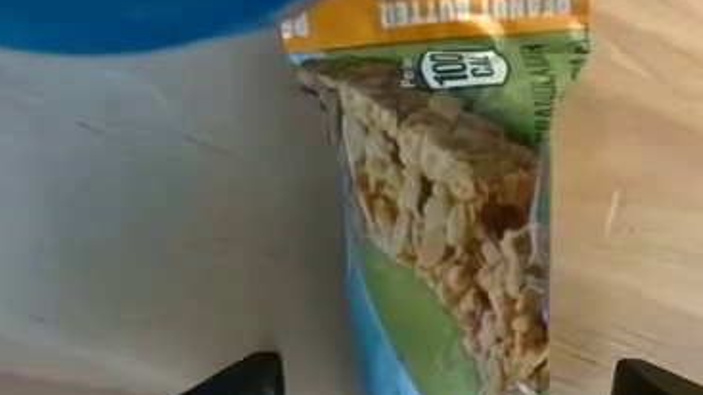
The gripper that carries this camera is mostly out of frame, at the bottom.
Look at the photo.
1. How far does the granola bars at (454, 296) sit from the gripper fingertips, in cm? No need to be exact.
4 centimetres
